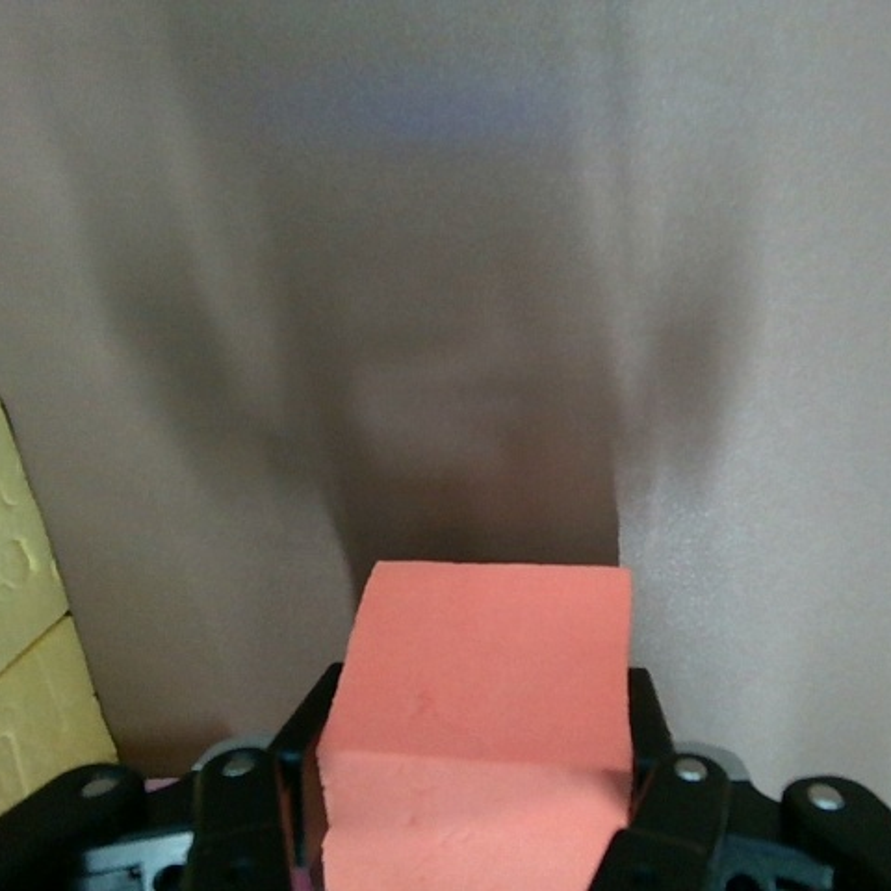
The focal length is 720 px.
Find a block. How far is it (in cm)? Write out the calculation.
Location: (476, 743)
Edges: (327, 726), (628, 726)
Span in the image = 628 - 327 = 301 px
Actual span ≈ 5.3 cm
Depth = focal length · actual span / span in the image = 720 · 5.3 / 301 = 12.7 cm
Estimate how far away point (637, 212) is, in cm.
15.1
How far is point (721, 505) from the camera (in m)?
0.177
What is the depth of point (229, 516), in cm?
18.5
